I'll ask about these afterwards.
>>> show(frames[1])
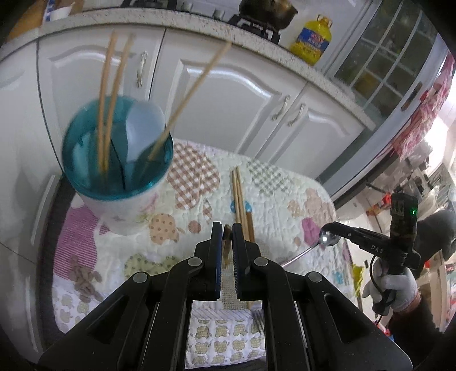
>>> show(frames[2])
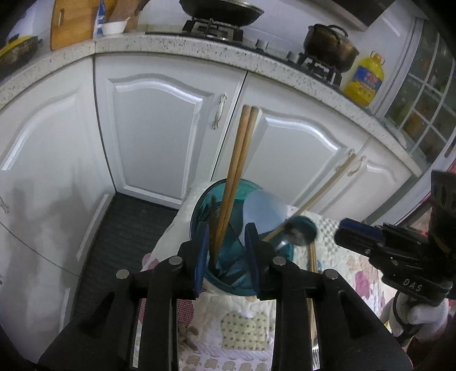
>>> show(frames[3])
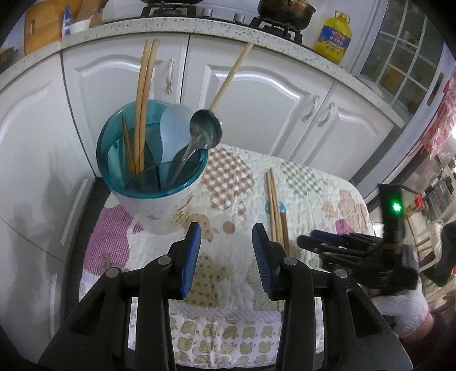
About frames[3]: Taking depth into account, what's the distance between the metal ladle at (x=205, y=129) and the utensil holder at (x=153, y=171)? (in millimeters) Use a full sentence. The 3D distance between the metal ladle at (x=205, y=129) and the utensil holder at (x=153, y=171) comes to 71 mm.
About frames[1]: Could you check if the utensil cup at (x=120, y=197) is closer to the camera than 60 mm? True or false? False.
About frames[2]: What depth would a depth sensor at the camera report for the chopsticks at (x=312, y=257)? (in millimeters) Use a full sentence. From where the picture was taken, the chopsticks at (x=312, y=257) are about 312 mm away.
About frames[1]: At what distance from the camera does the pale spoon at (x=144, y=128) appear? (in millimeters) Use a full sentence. The range from the camera to the pale spoon at (x=144, y=128) is 178 mm.
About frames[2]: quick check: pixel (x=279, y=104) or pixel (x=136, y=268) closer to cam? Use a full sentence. In the depth comparison of pixel (x=279, y=104) and pixel (x=136, y=268), the closer one is pixel (x=279, y=104).
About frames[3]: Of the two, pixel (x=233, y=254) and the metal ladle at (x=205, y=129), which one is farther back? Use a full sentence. Looking at pixel (x=233, y=254) and the metal ladle at (x=205, y=129), the one further back is pixel (x=233, y=254).
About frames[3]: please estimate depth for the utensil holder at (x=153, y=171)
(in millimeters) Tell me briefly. The utensil holder at (x=153, y=171) sits 178 mm from the camera.
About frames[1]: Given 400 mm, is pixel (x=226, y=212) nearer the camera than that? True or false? True.
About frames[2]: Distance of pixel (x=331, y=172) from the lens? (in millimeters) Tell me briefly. Measured from the camera, pixel (x=331, y=172) is 550 mm away.
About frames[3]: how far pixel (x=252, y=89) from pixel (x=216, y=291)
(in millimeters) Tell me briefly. The straight-line distance between pixel (x=252, y=89) and pixel (x=216, y=291) is 493 mm.
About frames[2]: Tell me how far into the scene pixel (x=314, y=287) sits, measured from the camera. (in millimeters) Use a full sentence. From where the picture was taken, pixel (x=314, y=287) is about 60 mm away.
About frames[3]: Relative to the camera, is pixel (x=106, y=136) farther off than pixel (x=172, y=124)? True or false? False.
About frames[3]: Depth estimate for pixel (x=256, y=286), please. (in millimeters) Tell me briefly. The range from the camera to pixel (x=256, y=286) is 213 mm.
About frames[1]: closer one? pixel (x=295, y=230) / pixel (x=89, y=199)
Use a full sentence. Checking pixel (x=295, y=230) against pixel (x=89, y=199), the one with less depth is pixel (x=89, y=199).
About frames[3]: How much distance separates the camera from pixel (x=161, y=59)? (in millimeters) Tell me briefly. The distance between the lens and pixel (x=161, y=59) is 359 mm.
